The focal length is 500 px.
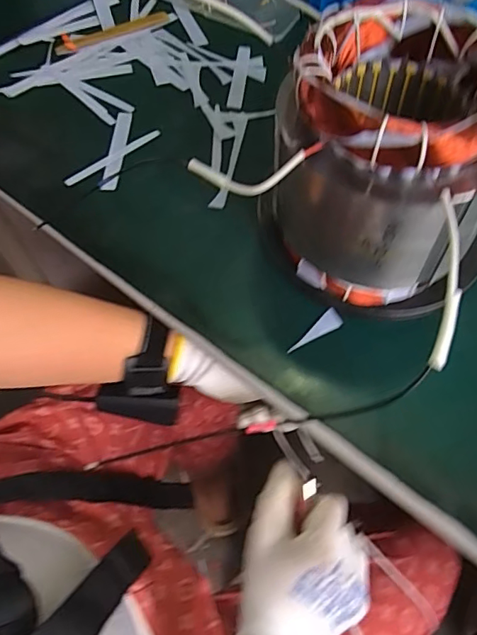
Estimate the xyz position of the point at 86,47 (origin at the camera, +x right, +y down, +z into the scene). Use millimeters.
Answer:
(-161, -291, 529)

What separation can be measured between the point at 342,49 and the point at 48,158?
0.962ft

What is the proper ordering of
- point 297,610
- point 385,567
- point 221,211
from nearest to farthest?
point 297,610
point 221,211
point 385,567

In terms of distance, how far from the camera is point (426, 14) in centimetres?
28.4

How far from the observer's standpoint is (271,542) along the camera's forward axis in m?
0.37

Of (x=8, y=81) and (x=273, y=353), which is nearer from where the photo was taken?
(x=273, y=353)

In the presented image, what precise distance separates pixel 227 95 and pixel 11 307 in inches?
11.74

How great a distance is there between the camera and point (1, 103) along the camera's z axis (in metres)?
0.50

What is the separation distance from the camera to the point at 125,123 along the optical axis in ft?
1.58

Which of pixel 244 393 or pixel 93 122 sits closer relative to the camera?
pixel 244 393

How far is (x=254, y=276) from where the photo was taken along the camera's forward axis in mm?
404

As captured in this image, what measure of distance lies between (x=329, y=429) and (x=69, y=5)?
543mm

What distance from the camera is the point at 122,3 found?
586 millimetres

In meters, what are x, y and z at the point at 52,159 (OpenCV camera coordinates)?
(-0.167, -0.146, 0.463)

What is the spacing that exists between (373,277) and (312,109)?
11.8cm

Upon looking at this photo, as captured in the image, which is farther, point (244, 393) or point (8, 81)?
point (8, 81)

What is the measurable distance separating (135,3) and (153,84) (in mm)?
162

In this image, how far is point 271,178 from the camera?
28.0cm

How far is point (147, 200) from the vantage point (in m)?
0.44

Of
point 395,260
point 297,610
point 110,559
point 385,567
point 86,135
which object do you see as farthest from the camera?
point 385,567

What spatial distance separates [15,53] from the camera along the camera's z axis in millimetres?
526

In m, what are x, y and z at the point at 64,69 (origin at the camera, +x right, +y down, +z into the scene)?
(-0.180, -0.261, 0.520)

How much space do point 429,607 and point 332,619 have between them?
23.6 cm
